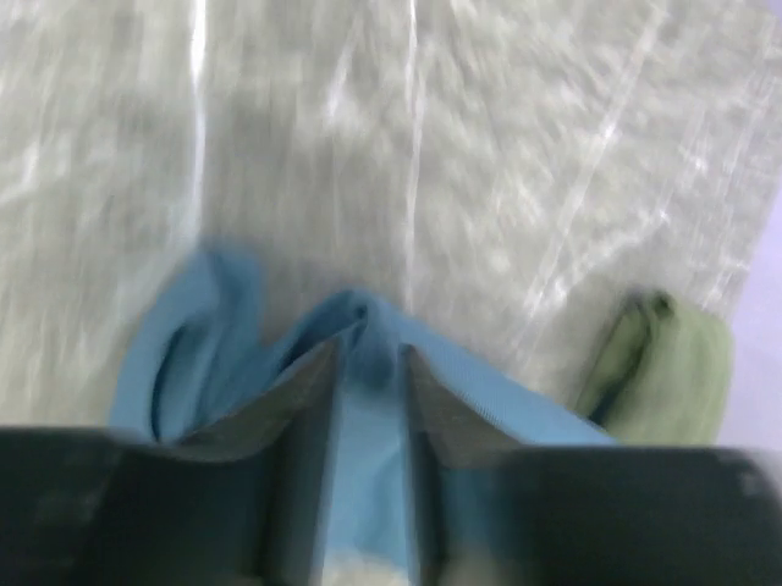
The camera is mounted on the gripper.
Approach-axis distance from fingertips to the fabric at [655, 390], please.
Ignoring sideways offset, the fabric at [655, 390] is ahead of the fingertips along the gripper's pointing direction by 4.3in.

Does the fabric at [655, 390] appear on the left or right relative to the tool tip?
The fabric at [655, 390] lies to the gripper's right.

